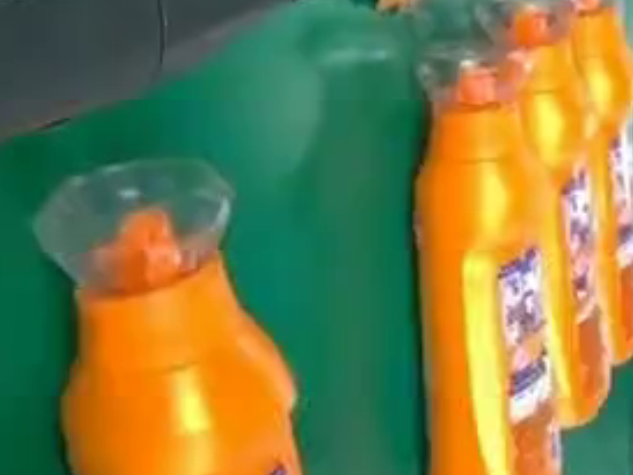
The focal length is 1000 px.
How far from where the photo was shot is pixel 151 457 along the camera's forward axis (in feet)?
1.03

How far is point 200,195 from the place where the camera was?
0.31m

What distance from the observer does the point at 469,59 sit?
48.3cm

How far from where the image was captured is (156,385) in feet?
1.02
